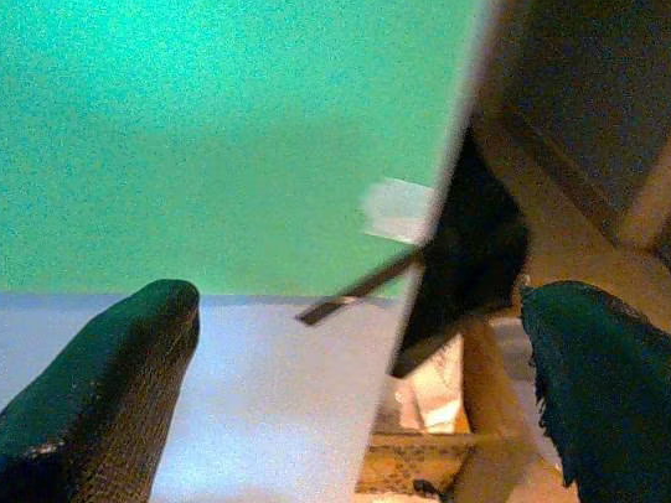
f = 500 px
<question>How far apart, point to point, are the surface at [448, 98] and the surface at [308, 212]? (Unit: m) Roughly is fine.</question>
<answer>0.10</answer>
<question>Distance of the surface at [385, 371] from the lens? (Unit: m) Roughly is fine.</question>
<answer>0.41</answer>
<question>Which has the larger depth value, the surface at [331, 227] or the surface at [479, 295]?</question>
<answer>surface at [479, 295]</answer>
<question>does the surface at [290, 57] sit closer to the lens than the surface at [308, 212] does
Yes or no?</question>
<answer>yes</answer>
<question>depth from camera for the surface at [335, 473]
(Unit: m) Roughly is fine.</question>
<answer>0.51</answer>
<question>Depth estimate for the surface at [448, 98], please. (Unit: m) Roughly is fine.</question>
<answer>0.28</answer>
